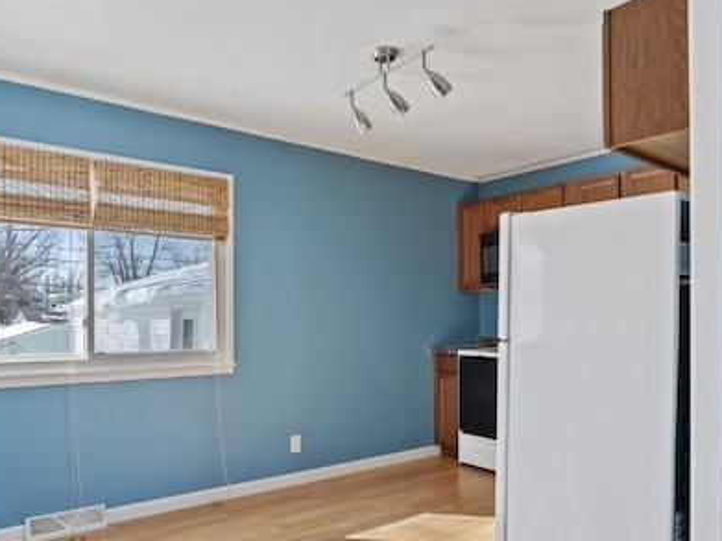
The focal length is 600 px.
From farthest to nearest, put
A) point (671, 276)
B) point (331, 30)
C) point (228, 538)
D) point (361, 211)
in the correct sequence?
point (361, 211), point (228, 538), point (331, 30), point (671, 276)

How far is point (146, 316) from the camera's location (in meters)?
3.76

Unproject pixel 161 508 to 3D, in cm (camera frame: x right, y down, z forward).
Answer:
(-118, 143, 364)

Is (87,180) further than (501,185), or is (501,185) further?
(501,185)

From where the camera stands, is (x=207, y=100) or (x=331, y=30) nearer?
(x=331, y=30)

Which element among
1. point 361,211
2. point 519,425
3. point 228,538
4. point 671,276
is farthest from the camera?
point 361,211

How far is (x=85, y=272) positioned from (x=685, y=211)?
3093mm

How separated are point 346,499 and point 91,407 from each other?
160cm

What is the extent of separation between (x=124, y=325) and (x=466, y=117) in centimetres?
240

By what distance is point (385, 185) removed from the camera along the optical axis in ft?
15.9

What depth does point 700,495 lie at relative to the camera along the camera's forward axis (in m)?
1.55

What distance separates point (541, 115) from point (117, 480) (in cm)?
331

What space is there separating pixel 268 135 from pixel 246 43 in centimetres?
139

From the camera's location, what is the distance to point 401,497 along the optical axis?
3.79 metres

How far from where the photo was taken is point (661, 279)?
1.82 meters

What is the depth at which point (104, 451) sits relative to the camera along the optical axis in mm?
3482

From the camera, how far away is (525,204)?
474cm

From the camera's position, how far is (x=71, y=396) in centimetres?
342

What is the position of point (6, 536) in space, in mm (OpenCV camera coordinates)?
(-1794, 1361, 3172)

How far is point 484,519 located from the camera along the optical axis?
332 cm

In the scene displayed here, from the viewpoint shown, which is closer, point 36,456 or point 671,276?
point 671,276

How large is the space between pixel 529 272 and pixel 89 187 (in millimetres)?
2528

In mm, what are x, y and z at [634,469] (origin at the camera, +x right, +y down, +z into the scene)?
(886, 645, 1838)
